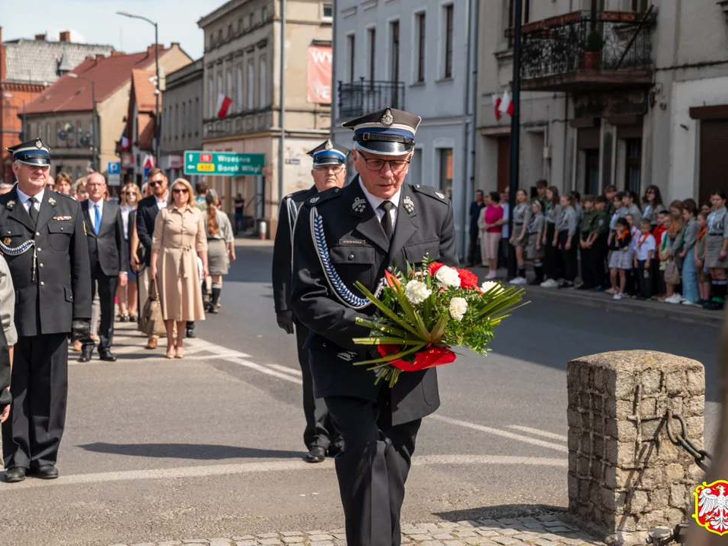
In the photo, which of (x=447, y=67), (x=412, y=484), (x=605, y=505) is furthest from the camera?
(x=447, y=67)

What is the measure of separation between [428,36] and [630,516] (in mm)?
30077

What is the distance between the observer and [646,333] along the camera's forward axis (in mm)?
15285

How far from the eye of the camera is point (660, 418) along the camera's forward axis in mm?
5630

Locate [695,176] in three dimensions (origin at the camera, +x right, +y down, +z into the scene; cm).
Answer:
(642, -187, 2276)

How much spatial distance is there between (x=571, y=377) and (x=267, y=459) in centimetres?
258

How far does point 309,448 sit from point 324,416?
231 mm

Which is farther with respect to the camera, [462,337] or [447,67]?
[447,67]

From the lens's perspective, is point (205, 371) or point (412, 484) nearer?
point (412, 484)

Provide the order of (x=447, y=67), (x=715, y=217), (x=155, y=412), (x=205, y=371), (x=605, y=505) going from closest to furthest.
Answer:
(x=605, y=505) < (x=155, y=412) < (x=205, y=371) < (x=715, y=217) < (x=447, y=67)

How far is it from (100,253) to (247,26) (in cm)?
4718

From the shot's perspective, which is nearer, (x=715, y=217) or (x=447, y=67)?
(x=715, y=217)

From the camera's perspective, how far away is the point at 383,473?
185 inches

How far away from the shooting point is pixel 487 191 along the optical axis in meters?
31.4

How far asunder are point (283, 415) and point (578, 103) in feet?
61.0

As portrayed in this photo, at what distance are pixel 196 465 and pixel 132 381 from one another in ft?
12.9

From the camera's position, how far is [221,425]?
9035 mm

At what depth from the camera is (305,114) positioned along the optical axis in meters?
52.7

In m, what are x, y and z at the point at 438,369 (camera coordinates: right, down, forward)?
(0.75, 0.97, 11.81)

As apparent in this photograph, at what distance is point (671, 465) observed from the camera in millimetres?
5666

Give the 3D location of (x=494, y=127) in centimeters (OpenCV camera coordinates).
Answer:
(340, -382, 3071)

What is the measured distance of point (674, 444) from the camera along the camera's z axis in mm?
5603

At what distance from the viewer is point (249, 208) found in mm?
54849
